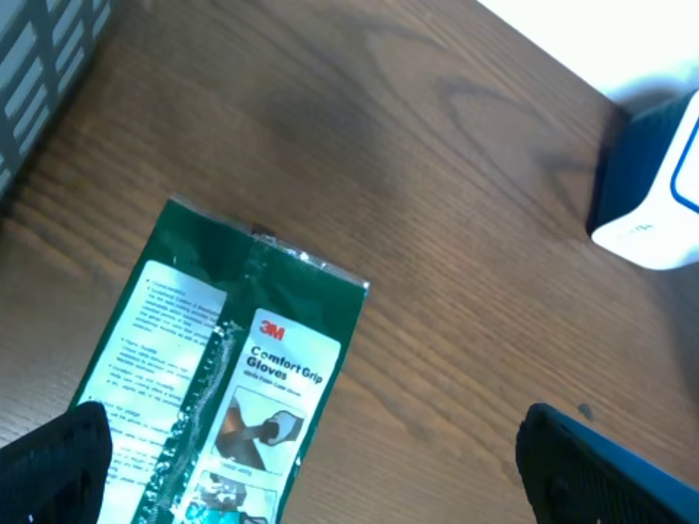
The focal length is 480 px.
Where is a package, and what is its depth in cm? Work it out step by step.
Position in the image: (214, 366)
Edge pixels: (98, 343), (313, 431)
Apparent size = sqrt((313 - 98)**2 + (431 - 343)**2) = 232 px
True size ~ 13.5 cm
Depth = focal length * true size / apparent size = 480 * 13.5 / 232 = 27.9 cm
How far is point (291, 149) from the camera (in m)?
0.322
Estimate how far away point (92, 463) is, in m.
0.092
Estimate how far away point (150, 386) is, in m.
0.255
